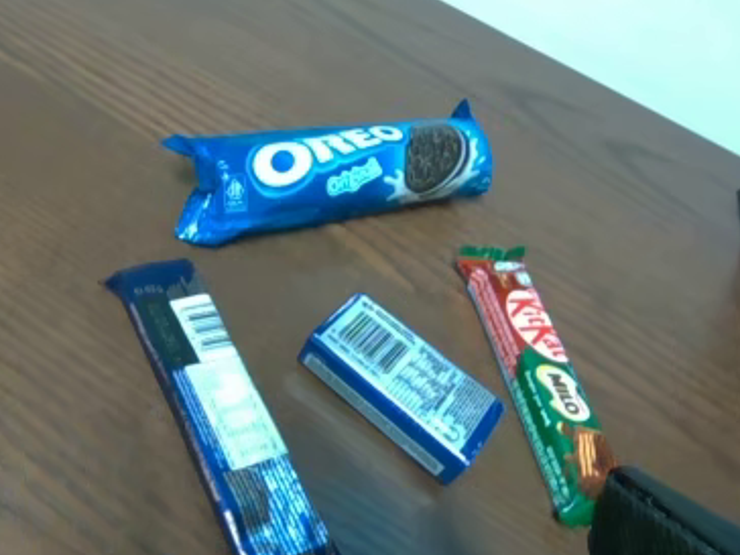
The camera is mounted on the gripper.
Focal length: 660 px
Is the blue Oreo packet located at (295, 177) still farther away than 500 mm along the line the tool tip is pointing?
no
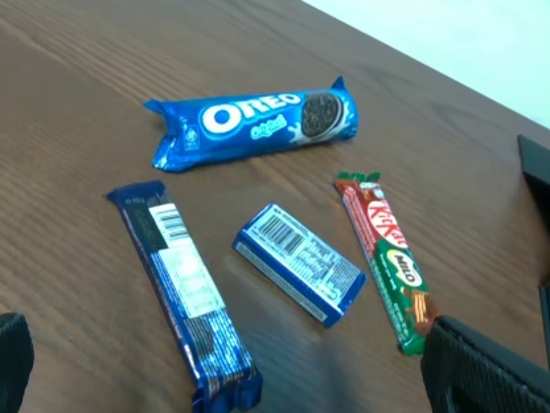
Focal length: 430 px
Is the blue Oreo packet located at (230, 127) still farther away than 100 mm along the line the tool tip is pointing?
yes
